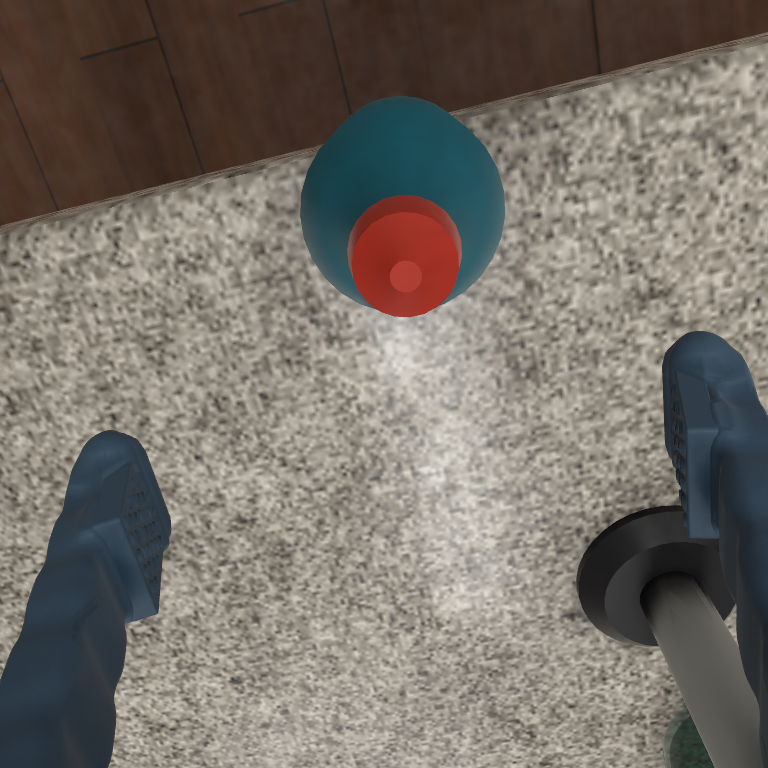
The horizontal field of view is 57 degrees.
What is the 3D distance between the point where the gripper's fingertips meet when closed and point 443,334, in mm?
190

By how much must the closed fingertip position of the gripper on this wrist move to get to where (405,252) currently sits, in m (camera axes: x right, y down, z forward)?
(0.001, -0.046, -0.002)

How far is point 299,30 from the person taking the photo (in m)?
1.156

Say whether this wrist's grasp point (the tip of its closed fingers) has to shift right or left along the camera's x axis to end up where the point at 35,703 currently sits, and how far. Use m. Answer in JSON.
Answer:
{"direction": "left", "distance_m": 0.055}

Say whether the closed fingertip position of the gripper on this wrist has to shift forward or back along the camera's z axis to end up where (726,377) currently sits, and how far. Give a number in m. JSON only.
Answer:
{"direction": "back", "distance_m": 0.029}

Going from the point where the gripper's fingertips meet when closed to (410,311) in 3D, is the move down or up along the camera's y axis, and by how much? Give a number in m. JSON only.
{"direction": "up", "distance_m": 0.033}

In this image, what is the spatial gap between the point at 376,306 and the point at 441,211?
3.1 cm

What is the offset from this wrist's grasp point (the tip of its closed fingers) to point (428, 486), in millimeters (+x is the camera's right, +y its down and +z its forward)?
(21, 44, 222)

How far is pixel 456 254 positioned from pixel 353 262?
0.027m

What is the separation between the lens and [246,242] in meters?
0.343

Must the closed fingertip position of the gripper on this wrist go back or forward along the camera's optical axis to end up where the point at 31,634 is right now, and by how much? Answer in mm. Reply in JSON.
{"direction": "back", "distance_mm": 60}

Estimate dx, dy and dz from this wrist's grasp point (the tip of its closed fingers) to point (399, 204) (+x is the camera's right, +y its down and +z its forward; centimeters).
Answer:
(-0.1, -6.0, 0.7)

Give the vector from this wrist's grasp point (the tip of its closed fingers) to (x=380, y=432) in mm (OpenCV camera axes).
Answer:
(-7, 13, 208)

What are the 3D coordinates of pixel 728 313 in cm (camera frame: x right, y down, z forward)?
(17.3, -3.5, 35.4)

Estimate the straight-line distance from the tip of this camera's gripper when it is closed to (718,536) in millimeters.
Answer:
74

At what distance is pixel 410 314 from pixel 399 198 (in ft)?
0.101

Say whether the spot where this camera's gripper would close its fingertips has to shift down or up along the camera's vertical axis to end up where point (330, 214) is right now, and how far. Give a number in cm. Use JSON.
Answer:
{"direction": "up", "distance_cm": 6.8}

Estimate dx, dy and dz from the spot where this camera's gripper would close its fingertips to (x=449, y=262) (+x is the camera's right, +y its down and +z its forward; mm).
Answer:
(12, -45, 5)

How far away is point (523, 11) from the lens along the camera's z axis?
114.0 cm

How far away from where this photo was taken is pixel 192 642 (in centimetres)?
44.8
